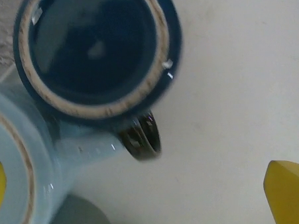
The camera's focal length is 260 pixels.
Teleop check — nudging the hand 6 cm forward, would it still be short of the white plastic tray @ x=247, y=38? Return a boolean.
True

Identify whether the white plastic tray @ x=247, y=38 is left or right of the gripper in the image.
Right

